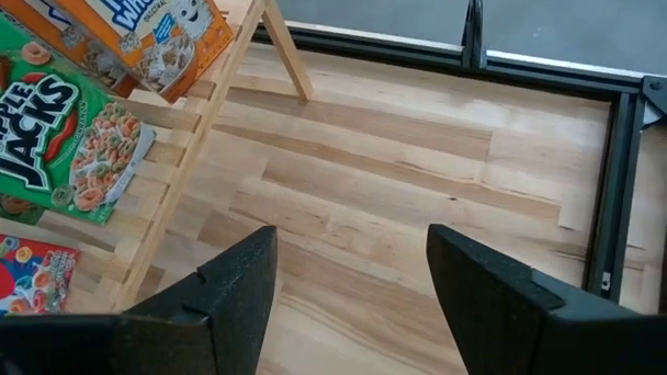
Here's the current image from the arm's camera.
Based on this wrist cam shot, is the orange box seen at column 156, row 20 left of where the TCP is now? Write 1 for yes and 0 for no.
1
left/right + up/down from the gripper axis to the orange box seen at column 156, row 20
Go 11.4 centimeters to the left and 7.0 centimeters up.
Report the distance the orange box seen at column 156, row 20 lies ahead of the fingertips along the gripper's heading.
Around 14.2 centimeters to go.
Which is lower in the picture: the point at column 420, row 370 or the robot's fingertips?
The point at column 420, row 370 is lower in the picture.
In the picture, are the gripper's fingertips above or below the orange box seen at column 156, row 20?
In the picture, the gripper's fingertips are below the orange box seen at column 156, row 20.
